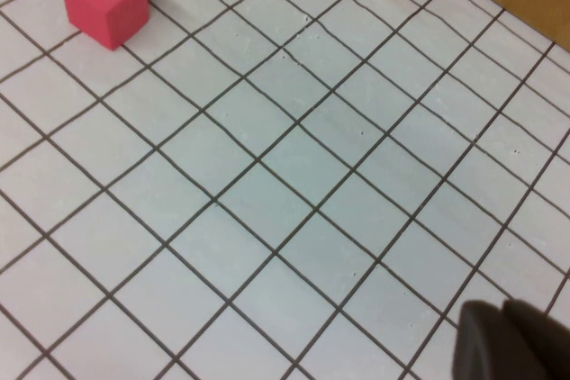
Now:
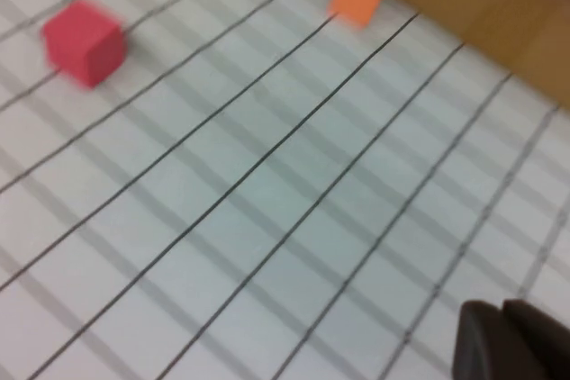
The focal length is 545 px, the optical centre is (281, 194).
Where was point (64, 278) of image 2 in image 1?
[88, 244]
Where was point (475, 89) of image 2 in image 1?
[515, 57]
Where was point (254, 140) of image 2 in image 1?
[286, 103]
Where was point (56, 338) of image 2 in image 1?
[80, 305]
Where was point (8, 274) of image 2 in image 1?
[30, 238]
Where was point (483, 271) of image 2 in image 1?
[525, 246]
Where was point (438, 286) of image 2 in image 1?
[480, 261]
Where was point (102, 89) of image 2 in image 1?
[126, 49]
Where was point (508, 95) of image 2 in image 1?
[551, 67]
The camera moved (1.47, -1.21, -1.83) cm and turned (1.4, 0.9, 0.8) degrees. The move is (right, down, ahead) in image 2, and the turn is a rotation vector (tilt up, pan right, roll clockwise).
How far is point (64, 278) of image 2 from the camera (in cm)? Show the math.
Match in image 1: (88, 244)
Lens distortion: small
With the camera's turn undone = (88, 244) rotated by (-1.4, -0.9, -0.8) degrees = (79, 261)
Parallax in y = 261 - 278 = -17 px
Pixels from centre = 261 - 194 = 67 px
Depth = (focal length × move down - pixels from centre × move ahead) / parallax = (545 × (-1.21) - 67 × (-1.83)) / (-17) = (-659.45 - (-122.61)) / (-17) = -536.84 / (-17) = 31.6 cm
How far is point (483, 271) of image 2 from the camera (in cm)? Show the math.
Match in image 1: (525, 246)
Lens distortion: small
With the camera's turn undone = (525, 246) rotated by (-1.4, -0.9, -0.8) degrees = (516, 256)
Parallax in x = 516 - 483 = 33 px
Pixels from centre = 516 - 281 = 235 px
Depth = (focal length × move right - pixels from centre × move ahead) / parallax = (545 × 1.47 - 235 × (-1.83)) / 33 = (801.15 - (-430.05)) / 33 = 1231.2 / 33 = 37.3 cm
